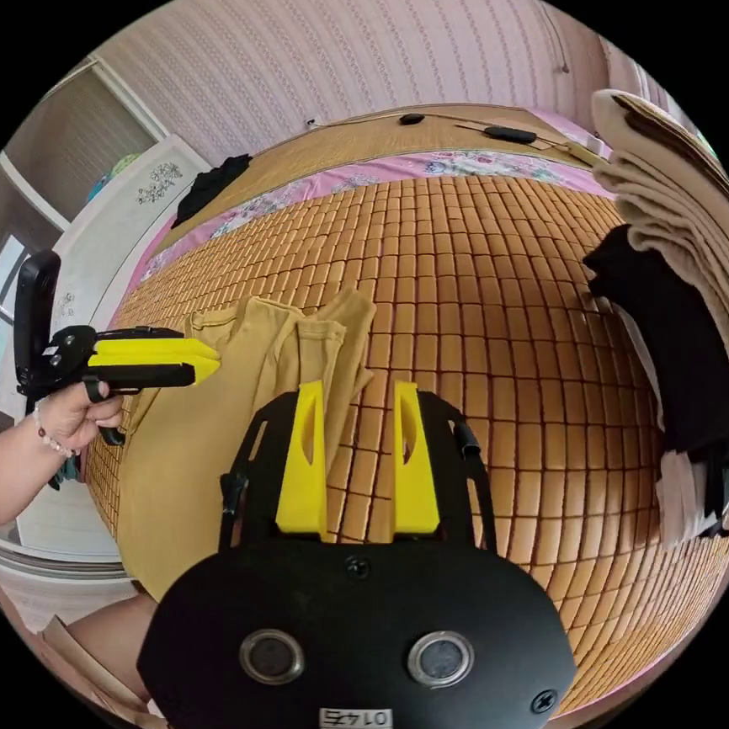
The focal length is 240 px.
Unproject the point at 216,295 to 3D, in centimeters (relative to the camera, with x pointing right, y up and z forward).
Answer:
(-26.5, 12.9, 36.9)

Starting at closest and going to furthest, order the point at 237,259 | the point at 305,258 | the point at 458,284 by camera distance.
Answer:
the point at 458,284, the point at 305,258, the point at 237,259

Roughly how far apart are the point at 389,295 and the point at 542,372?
0.554 feet

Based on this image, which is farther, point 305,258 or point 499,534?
point 305,258

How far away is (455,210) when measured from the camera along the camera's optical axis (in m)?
0.28

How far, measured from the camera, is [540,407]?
161 millimetres

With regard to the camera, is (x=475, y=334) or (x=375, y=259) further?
(x=375, y=259)

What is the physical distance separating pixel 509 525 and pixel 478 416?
9.1 cm

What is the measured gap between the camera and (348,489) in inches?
7.00

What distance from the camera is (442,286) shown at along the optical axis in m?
0.23

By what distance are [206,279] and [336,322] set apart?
36.9 centimetres

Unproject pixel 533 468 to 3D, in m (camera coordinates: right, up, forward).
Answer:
(0.131, -0.077, 0.143)

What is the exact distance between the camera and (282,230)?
38.5cm

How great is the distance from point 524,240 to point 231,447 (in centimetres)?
42.4

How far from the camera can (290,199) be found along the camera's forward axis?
453 mm

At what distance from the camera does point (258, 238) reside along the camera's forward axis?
405mm

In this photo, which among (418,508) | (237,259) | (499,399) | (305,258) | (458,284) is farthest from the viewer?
(237,259)

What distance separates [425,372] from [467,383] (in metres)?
0.04

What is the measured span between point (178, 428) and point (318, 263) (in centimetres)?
31.0

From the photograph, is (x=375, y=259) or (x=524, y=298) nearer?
(x=524, y=298)

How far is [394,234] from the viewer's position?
28.9 cm

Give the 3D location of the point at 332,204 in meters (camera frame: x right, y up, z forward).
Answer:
(-0.058, 0.293, 0.378)

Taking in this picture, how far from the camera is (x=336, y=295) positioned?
27.0 centimetres
